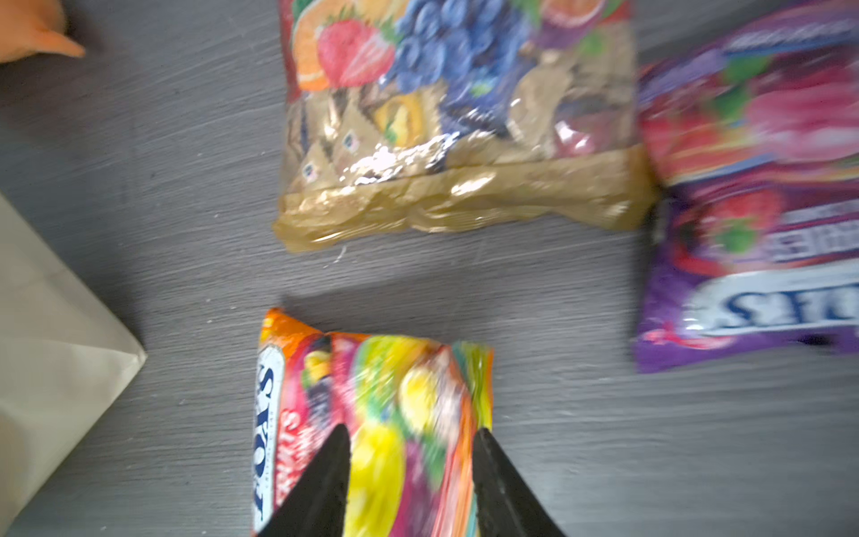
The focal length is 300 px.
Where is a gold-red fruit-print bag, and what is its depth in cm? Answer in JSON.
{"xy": [455, 116], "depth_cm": 14.0}
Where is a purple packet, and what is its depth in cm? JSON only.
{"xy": [753, 260], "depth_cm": 13.0}
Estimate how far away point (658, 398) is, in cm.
15.6
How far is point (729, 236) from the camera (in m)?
0.133
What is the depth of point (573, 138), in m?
0.140
